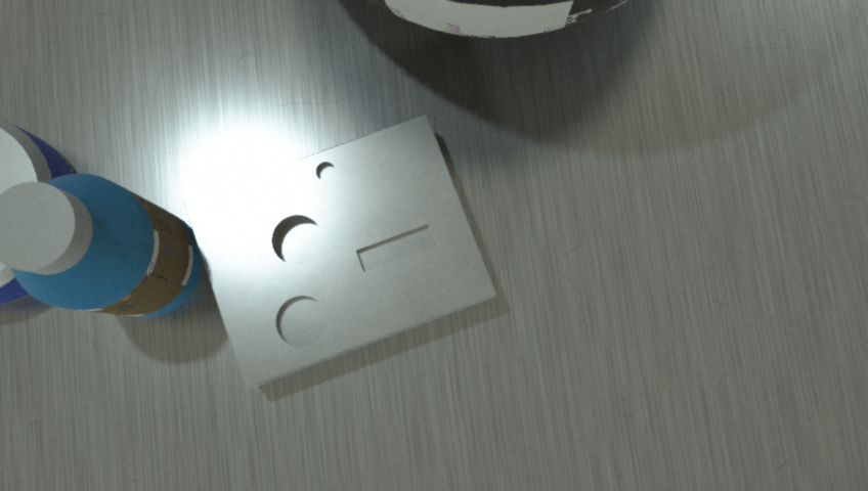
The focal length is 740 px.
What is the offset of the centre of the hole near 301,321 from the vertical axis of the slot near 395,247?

0.052 m

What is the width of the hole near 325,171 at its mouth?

0.009 m

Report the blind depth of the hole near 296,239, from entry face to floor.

0.011 m

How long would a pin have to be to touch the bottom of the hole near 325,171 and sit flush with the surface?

0.005 m

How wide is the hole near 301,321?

0.022 m

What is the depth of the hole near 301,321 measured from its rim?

0.005 m

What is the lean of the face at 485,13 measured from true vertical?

9 deg

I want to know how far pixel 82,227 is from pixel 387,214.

0.126 m

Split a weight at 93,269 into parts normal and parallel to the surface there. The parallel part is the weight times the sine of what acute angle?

59 deg

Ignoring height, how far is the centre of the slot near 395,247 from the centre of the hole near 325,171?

0.047 m

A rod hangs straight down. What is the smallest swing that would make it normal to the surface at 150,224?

90 deg

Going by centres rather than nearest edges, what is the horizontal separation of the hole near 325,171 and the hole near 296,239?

0.033 m

